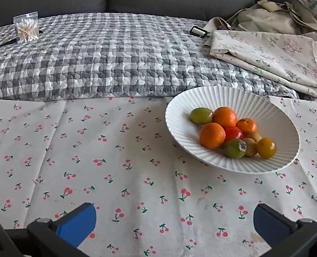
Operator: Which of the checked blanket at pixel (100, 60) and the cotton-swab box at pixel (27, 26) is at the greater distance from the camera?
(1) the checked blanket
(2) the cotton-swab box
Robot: 2
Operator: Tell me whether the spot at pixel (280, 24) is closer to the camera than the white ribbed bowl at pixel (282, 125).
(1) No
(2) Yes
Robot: 1
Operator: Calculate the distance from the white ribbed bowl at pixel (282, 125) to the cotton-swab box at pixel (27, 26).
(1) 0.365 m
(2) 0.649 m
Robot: 2
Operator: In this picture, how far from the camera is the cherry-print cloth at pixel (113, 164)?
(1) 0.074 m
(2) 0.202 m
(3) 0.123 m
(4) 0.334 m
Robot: 4
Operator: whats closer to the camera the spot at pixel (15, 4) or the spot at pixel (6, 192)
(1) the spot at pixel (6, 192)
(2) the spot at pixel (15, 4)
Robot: 1
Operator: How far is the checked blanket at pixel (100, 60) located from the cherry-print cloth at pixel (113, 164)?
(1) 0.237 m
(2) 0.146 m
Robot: 1
